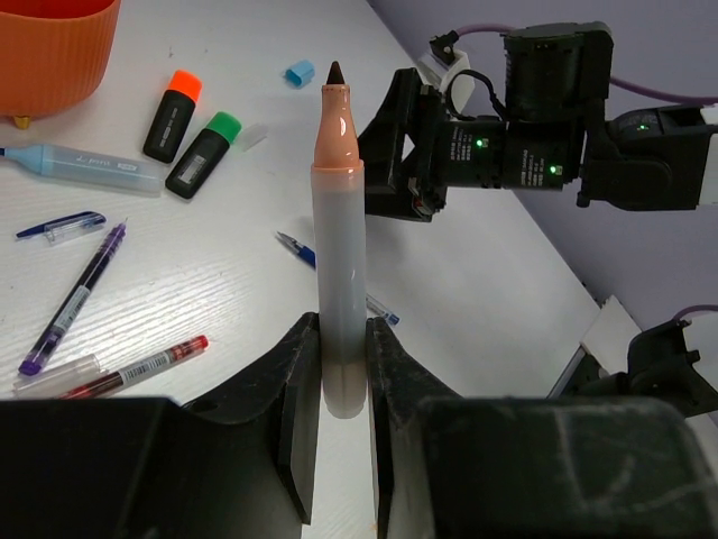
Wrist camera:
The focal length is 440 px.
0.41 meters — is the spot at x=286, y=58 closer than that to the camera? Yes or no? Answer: no
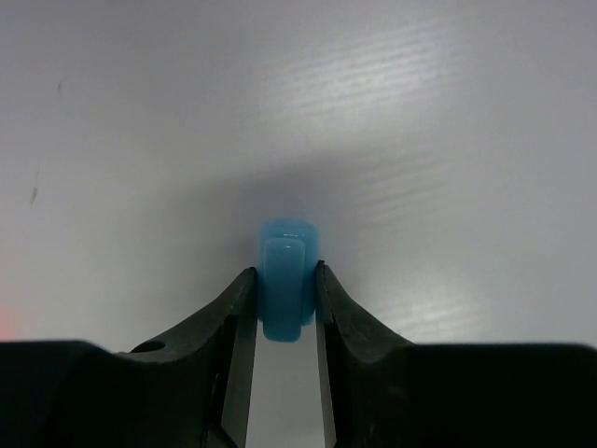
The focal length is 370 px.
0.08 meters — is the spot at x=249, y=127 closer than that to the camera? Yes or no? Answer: no
